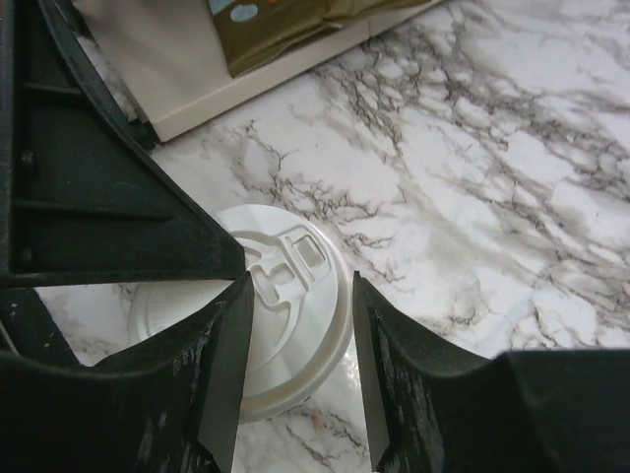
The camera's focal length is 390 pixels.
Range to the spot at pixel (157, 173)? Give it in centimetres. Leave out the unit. 13.9
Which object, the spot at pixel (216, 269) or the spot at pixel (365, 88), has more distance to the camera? spot at pixel (365, 88)
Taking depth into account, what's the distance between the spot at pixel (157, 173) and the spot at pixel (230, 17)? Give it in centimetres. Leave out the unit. 30.0
